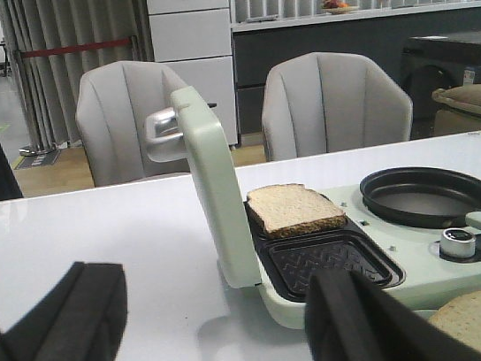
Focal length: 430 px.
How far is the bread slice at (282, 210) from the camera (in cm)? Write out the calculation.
True span ~ 10.8 cm
Edges: (252, 215), (331, 202)
Apparent span = sqrt((331 - 252)**2 + (215 - 202)**2) = 80 px
Depth = focal length * true span / apparent span = 430 * 10.8 / 80 = 58.0 cm
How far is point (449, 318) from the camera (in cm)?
42.7
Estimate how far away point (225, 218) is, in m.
0.35
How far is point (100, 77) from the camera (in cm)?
167.7
